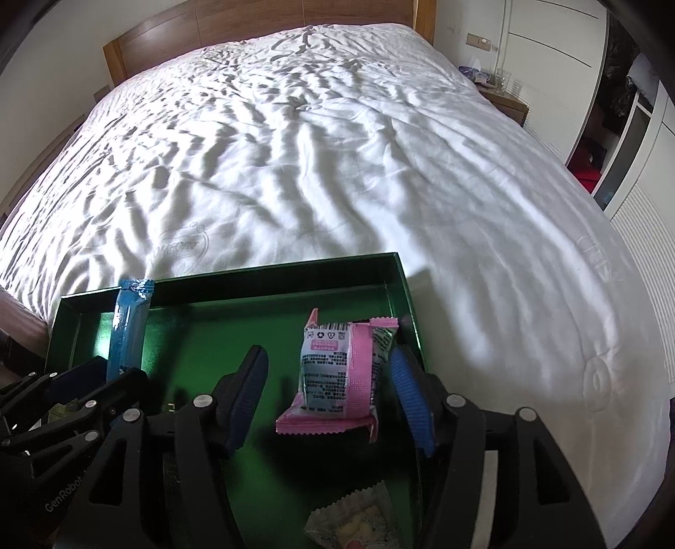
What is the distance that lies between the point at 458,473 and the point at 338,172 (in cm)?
24.0

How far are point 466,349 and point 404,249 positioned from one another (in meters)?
0.080

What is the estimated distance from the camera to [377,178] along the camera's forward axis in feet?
0.727

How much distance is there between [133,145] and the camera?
0.341m

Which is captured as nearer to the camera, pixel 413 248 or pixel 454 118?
pixel 413 248

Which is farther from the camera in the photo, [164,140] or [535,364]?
[164,140]

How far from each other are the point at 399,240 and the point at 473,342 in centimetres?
8.8

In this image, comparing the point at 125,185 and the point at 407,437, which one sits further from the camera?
the point at 125,185

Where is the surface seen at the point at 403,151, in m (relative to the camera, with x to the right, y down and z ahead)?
(0.080, -0.141, 0.247)

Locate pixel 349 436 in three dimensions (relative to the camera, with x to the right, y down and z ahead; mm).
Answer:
(11, 84, 125)

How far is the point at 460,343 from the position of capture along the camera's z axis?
0.138 m

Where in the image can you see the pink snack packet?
(337, 372)

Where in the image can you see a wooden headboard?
(252,25)

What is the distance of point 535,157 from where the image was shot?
24.8 cm

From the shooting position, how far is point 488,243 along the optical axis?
0.587 ft

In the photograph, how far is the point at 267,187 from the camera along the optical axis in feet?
0.744

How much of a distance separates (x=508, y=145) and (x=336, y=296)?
1.077 feet

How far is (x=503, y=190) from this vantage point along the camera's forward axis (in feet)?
0.699

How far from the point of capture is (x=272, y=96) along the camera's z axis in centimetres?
37.5
